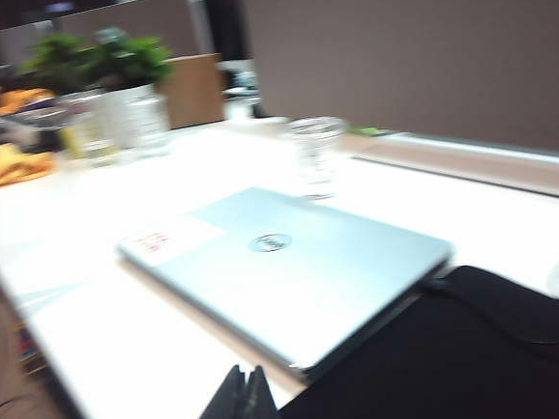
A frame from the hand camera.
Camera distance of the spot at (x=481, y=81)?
27.0 in
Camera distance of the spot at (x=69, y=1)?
122.7 in
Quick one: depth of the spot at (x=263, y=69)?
42.7 in
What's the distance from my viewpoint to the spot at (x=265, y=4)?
38.8 in
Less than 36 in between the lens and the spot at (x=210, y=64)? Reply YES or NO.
NO
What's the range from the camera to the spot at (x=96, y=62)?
38.3 in
